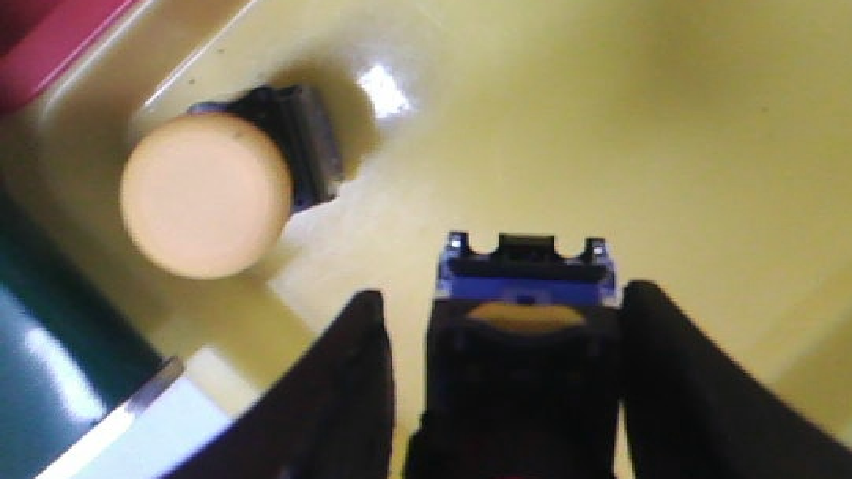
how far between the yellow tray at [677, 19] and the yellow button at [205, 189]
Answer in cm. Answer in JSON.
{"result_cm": 15.5}

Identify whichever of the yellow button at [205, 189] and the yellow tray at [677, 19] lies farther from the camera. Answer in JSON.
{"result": "yellow tray"}

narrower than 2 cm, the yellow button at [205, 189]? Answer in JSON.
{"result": false}

